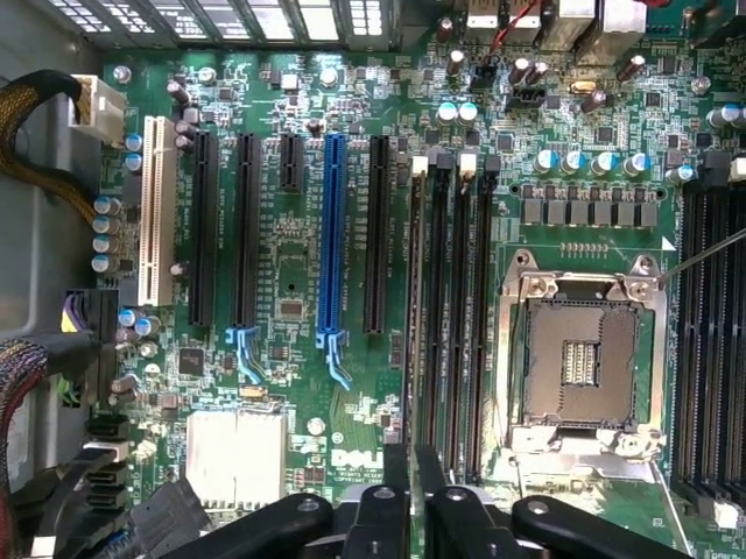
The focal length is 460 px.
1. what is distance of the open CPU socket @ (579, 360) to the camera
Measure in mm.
212 mm
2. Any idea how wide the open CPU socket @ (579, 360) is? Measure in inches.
3.0 in
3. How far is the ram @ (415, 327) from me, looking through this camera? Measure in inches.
8.4 in
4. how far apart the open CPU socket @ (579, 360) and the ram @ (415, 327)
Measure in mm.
78 mm
